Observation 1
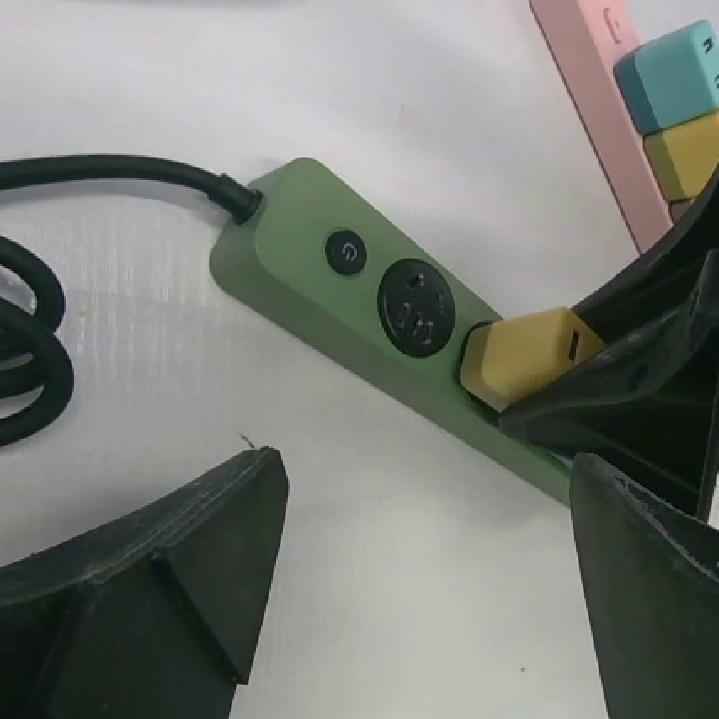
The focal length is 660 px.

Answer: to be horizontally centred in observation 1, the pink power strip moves left.
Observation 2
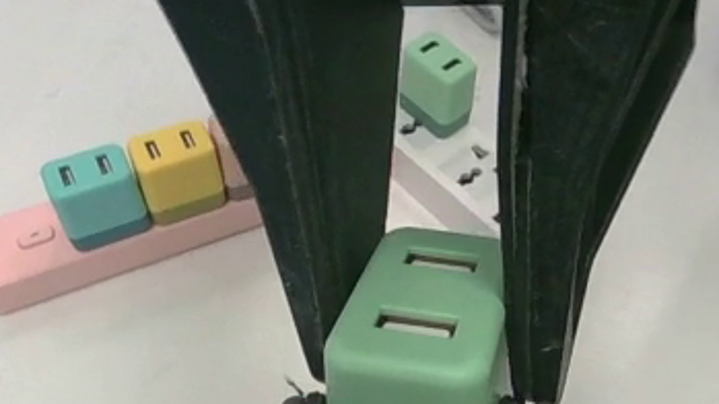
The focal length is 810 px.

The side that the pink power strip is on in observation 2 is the left.
